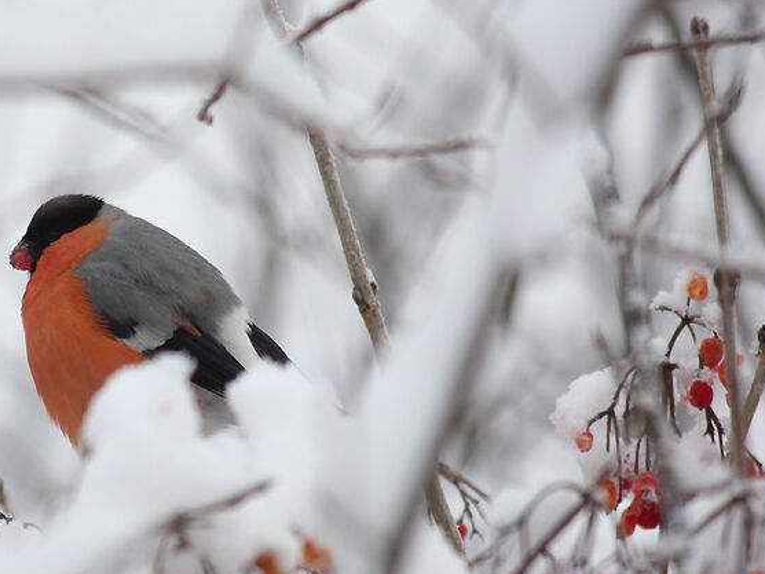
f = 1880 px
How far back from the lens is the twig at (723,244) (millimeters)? about 781 millimetres
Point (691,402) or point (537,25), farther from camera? point (691,402)
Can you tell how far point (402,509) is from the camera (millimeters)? about 619 millimetres
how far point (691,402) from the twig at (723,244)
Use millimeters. about 79 millimetres
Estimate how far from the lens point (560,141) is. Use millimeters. about 603 millimetres
